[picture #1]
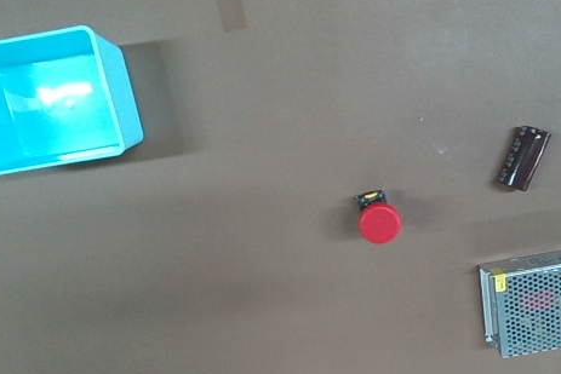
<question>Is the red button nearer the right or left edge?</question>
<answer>Right.</answer>
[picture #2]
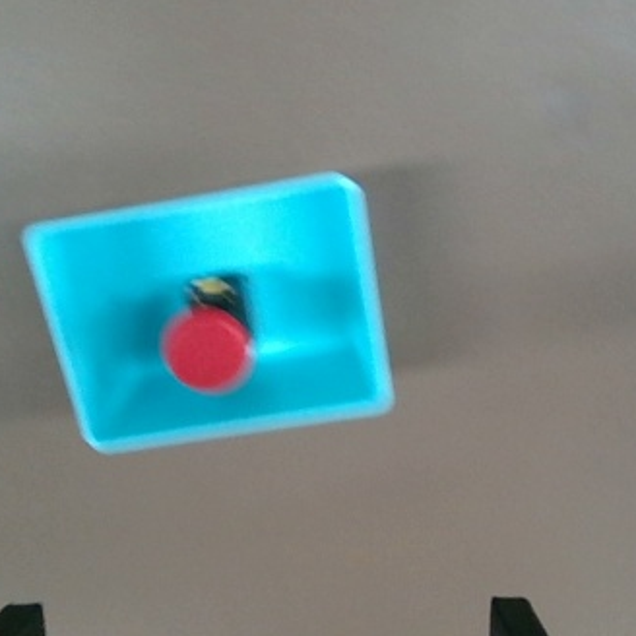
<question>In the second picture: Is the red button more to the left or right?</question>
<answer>Left.</answer>
